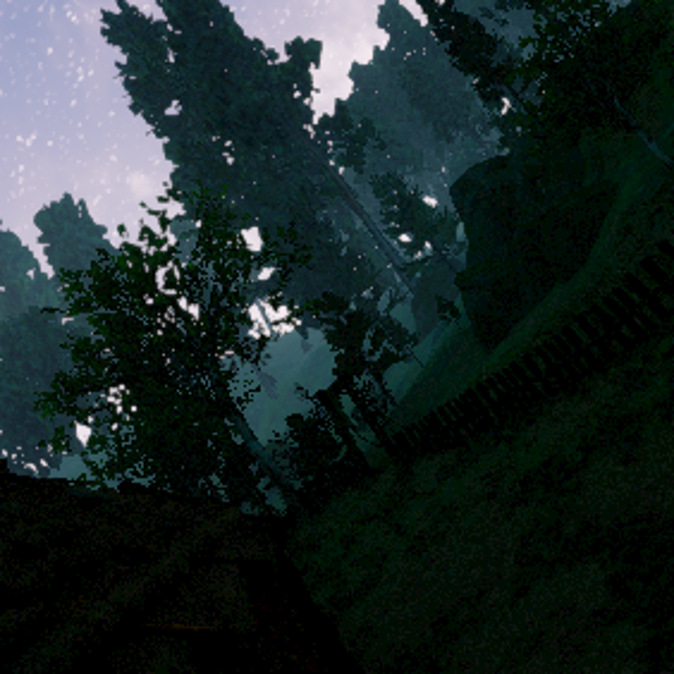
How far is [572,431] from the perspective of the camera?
55.3 ft

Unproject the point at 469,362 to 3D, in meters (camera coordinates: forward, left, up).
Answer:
(54.07, -9.43, -1.45)

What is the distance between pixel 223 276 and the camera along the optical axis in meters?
36.7

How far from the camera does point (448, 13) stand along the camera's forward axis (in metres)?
63.1

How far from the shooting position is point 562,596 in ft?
43.0

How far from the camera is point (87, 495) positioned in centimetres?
1474

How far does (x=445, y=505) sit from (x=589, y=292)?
1474cm

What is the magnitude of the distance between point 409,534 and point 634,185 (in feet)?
89.4

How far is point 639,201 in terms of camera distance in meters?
37.7

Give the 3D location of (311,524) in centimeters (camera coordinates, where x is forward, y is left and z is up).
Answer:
(3041, 77, -663)

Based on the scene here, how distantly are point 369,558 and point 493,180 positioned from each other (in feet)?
146

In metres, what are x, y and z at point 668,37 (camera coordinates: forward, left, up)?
(43.12, -20.42, 18.22)

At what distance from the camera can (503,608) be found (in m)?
14.6

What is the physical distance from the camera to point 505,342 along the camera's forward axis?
46547mm

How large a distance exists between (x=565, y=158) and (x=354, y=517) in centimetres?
3594

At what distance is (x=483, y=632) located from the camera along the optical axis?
14265 mm
